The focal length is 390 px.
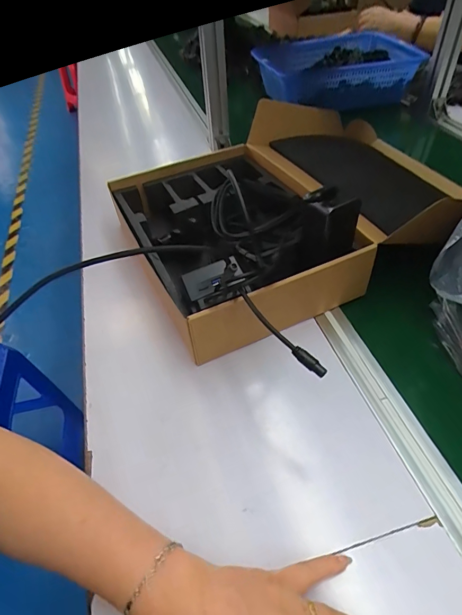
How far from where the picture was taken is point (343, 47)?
114.8 centimetres

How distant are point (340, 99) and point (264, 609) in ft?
3.573

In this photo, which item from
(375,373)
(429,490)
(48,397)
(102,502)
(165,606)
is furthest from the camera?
(48,397)

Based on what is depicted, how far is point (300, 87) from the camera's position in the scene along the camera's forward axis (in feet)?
3.150

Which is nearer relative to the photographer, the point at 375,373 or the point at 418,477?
the point at 418,477

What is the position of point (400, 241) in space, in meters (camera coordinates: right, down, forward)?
(0.212, -0.082, 0.483)

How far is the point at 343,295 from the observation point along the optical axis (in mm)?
511

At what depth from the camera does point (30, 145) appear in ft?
5.544

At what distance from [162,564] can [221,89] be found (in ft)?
3.070

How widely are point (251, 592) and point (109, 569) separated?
0.102m

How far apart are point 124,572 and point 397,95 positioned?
3.888ft

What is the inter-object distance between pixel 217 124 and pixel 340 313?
65.8 centimetres

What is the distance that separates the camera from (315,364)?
32.3 centimetres

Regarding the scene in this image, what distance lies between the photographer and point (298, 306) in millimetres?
487

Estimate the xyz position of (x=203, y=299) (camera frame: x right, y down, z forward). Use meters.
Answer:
(-0.030, -0.009, 0.431)

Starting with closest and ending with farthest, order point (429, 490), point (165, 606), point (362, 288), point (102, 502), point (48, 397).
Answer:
1. point (165, 606)
2. point (102, 502)
3. point (429, 490)
4. point (362, 288)
5. point (48, 397)

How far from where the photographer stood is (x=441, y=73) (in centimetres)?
90.8

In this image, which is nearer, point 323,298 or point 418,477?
point 418,477

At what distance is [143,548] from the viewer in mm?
287

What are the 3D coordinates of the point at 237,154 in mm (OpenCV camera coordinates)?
(12, -278, 701)

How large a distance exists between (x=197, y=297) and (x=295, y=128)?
0.537m

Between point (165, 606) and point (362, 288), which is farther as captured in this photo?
point (362, 288)

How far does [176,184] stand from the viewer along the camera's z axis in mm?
668
